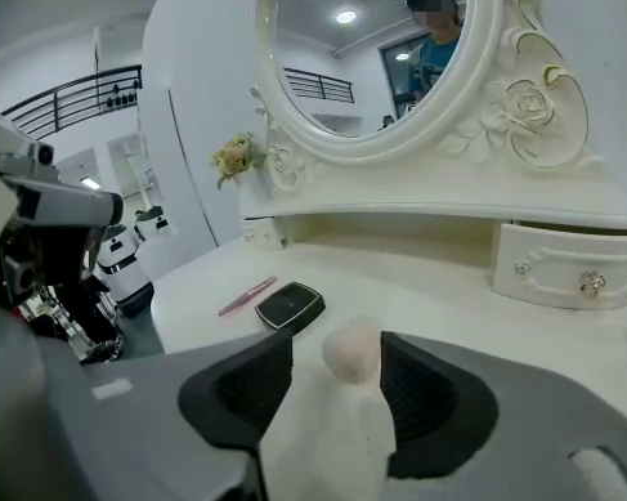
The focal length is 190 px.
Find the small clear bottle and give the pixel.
not in frame
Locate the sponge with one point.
(354, 354)
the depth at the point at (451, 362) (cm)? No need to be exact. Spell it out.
six centimetres
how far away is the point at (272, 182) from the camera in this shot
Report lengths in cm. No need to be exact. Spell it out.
fifty-six centimetres
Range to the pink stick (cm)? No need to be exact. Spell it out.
twenty-eight centimetres
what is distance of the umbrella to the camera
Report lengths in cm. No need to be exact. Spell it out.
not in the image
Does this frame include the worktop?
yes
